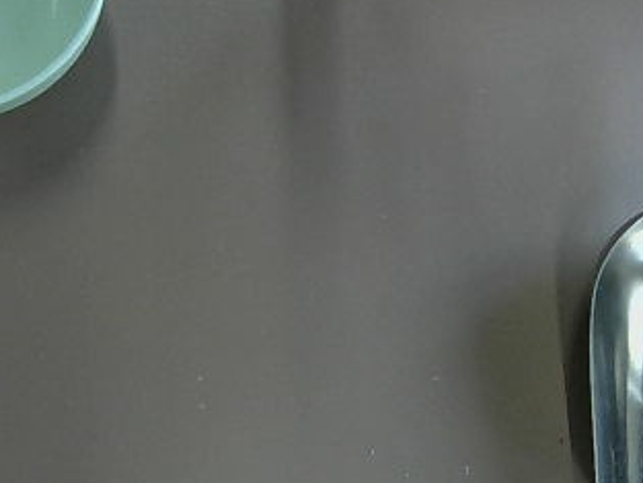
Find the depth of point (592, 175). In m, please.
0.452
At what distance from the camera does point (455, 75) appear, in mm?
453
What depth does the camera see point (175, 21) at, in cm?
44.3
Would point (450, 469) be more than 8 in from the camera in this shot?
Yes
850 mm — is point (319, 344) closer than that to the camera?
Yes
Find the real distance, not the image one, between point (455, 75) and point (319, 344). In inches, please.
5.7
